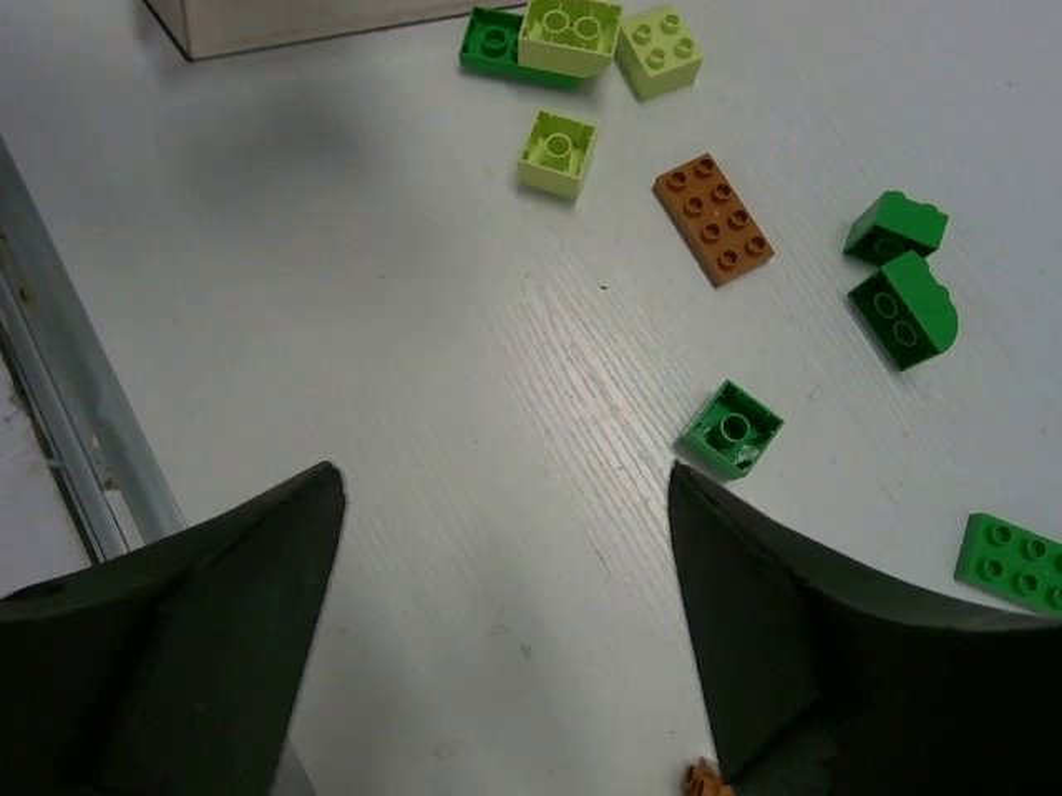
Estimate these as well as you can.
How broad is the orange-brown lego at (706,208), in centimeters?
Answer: About 3.4 centimeters across.
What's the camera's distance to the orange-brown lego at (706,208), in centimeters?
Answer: Roughly 32.3 centimeters from the viewpoint.
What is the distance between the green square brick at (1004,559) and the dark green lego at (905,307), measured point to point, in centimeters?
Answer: Best guess: 12.2 centimeters.
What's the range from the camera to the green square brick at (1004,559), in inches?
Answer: About 11.4 inches.
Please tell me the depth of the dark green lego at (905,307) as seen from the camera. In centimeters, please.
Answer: That's 29.4 centimeters.
